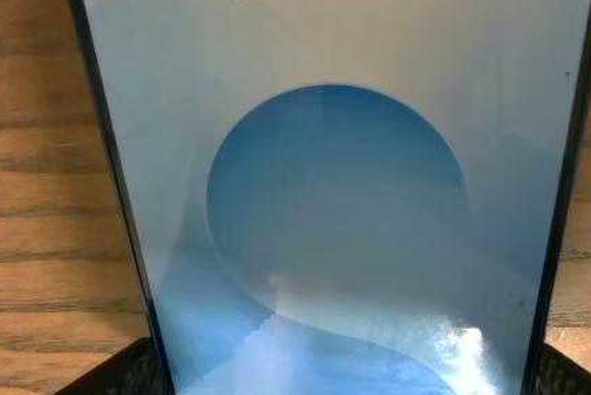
* **gripper move to the phone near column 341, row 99 (L/R, U/D, F/B):** 0 millimeters to the left, 56 millimeters up and 1 millimeter forward
